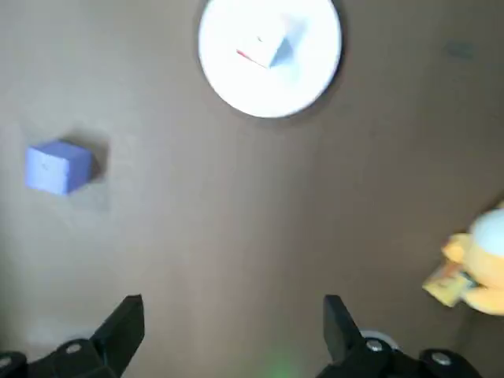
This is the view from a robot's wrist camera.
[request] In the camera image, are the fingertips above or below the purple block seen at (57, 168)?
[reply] below
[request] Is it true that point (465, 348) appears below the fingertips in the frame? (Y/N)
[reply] Y
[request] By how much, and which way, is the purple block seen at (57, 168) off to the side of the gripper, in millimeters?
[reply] left 269 millimeters
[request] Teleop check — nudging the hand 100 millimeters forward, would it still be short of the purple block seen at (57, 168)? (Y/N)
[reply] Y
